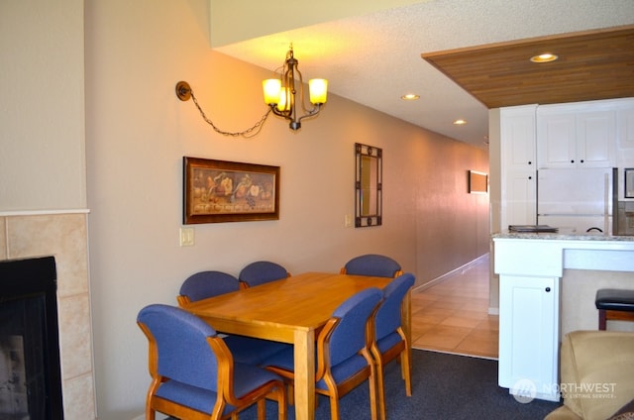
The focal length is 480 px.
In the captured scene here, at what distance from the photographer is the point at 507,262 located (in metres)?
3.11

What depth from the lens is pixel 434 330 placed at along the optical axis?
479cm

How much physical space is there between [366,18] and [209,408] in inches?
85.7

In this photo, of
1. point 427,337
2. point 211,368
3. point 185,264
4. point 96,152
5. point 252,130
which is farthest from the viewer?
point 427,337

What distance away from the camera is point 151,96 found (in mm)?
2846

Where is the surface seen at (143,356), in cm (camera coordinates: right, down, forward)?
(-102, 85, 283)

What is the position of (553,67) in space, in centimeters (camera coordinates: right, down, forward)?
(182, -109, 372)

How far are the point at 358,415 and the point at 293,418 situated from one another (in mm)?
390

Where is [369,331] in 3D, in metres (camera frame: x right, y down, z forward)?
(0.29, 0.66, 2.64)

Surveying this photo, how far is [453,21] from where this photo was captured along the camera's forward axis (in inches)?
110

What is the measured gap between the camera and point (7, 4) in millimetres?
2004

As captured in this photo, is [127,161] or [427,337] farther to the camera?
[427,337]

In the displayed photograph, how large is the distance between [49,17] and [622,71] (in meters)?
4.03

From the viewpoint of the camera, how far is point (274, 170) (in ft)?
12.6

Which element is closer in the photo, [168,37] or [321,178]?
[168,37]

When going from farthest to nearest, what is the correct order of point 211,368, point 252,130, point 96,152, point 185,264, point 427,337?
point 427,337
point 252,130
point 185,264
point 96,152
point 211,368

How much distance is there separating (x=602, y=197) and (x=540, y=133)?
0.91 meters

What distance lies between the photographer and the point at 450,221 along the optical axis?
8.07 m

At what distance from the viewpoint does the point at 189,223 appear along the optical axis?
3.06 metres

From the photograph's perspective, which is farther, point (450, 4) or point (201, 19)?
point (201, 19)

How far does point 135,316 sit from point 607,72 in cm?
395

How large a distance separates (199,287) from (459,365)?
2.11 meters

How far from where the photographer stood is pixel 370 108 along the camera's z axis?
538 cm
